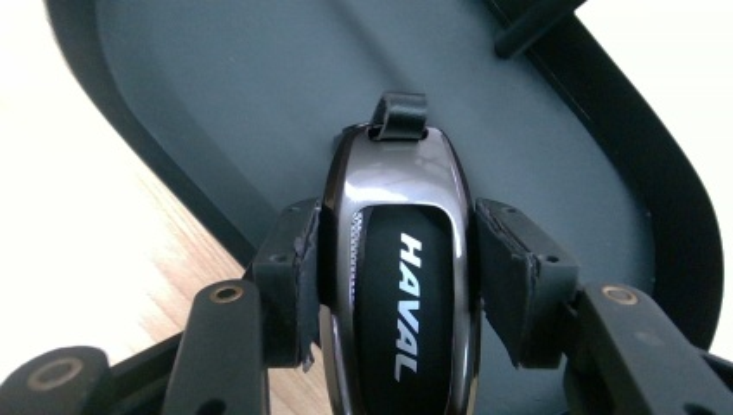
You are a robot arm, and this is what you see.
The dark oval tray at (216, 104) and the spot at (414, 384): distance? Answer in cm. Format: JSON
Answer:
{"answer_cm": 13}
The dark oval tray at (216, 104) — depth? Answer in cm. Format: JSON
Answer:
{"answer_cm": 16}
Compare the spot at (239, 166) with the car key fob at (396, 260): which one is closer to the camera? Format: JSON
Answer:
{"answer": "car key fob at (396, 260)"}
